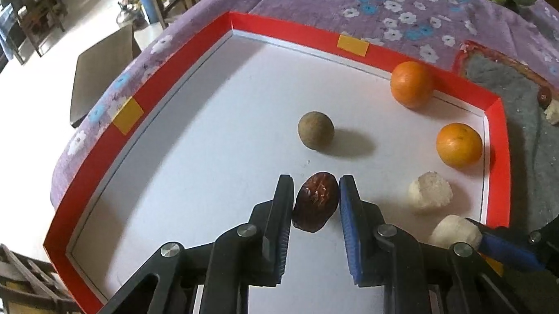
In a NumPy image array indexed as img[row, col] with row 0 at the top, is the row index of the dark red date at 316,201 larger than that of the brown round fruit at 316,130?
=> Yes
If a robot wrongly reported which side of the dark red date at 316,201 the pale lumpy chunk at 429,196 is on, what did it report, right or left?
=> Left
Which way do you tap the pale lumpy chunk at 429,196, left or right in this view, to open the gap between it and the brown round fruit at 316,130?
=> Right
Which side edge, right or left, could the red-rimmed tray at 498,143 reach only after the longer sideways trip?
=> Left
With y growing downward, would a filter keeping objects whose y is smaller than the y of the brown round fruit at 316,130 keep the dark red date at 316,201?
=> No
